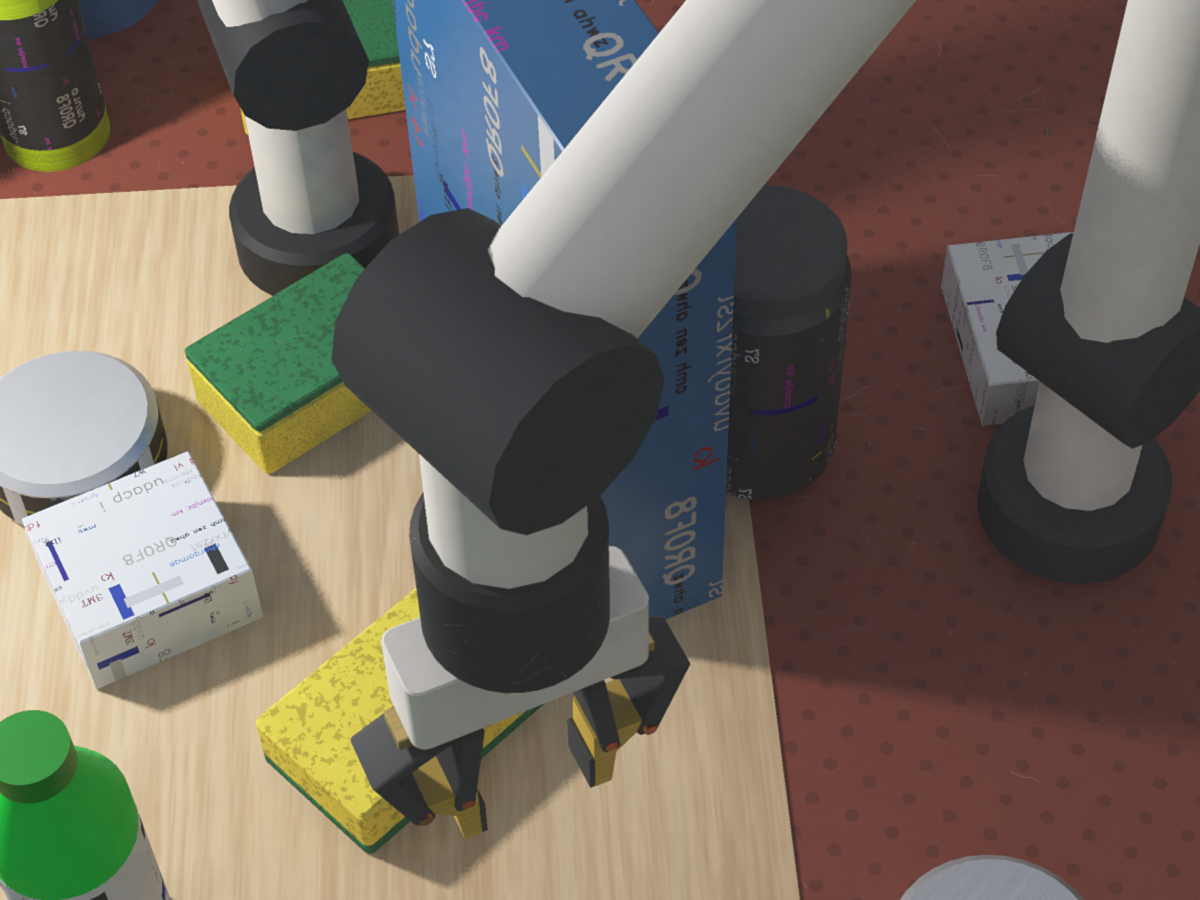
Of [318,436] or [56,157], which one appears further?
[56,157]

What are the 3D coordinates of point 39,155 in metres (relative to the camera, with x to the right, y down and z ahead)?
(-0.287, -0.151, 1.167)

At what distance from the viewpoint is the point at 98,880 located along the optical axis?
32.29 inches

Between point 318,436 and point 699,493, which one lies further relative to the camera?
point 318,436

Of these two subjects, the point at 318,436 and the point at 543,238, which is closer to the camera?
the point at 543,238

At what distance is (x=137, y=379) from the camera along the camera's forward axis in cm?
104.1

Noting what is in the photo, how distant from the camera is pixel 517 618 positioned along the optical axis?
669 millimetres

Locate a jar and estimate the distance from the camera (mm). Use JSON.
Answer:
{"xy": [786, 342], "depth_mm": 944}

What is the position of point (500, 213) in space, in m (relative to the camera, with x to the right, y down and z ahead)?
(-0.039, -0.092, 0.889)

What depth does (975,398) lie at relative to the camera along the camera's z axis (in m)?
1.067

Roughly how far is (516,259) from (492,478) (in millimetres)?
60

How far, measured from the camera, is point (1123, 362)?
0.898m

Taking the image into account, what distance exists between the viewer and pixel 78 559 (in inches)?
38.45

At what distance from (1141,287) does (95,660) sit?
457 millimetres

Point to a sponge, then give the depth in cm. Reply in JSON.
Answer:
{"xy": [280, 369], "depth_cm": 103.9}

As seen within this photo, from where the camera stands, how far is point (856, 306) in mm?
1108

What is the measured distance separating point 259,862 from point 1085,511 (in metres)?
0.381

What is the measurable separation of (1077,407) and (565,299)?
0.384 metres

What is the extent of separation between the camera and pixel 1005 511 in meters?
0.991
